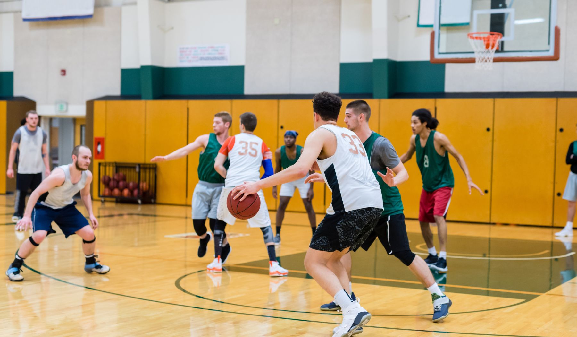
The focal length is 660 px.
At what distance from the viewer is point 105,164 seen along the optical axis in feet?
52.5

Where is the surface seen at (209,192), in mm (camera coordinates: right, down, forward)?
(-871, 261, 7254)

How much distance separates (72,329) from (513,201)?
32.3ft

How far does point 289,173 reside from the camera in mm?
3971

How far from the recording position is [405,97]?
13641 mm

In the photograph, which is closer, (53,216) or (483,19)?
(53,216)

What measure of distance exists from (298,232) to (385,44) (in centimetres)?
478

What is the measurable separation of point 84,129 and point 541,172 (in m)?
11.7

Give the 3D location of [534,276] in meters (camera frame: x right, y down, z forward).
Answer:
(2.63, 1.15, 6.99)

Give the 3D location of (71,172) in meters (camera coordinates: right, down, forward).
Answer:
(-2.06, 0.04, 6.22)

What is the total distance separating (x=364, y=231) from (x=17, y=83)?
627 inches

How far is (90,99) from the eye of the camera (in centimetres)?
1698

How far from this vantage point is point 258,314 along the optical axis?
16.6 ft

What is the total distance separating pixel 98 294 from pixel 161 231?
15.5 feet

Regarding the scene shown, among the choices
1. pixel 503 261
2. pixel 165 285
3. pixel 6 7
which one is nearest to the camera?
pixel 165 285

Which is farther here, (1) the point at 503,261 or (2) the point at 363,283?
(1) the point at 503,261

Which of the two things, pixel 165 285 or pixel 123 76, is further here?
pixel 123 76

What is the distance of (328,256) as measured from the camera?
437 centimetres

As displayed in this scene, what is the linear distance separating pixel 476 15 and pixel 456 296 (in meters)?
5.63

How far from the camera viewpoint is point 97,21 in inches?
660

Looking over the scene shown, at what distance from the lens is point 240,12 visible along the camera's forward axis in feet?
50.2

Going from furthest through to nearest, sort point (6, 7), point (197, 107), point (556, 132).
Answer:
1. point (6, 7)
2. point (197, 107)
3. point (556, 132)

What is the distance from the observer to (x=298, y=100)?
1390 cm
